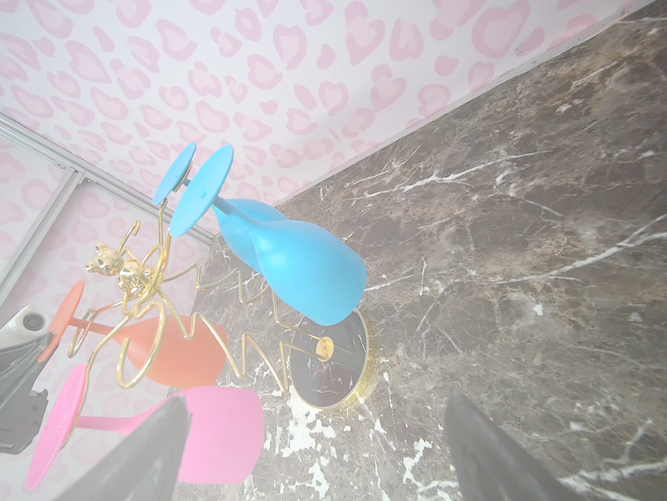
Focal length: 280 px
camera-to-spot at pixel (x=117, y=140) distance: 645 mm.
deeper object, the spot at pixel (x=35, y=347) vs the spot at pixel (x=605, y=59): The spot at pixel (x=605, y=59).
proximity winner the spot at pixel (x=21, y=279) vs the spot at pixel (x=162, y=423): The spot at pixel (x=162, y=423).
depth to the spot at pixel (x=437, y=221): 430 mm.
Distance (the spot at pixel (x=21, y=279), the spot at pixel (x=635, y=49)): 1125 mm.
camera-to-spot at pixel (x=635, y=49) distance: 368 mm.
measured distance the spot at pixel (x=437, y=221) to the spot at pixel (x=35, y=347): 492 mm.
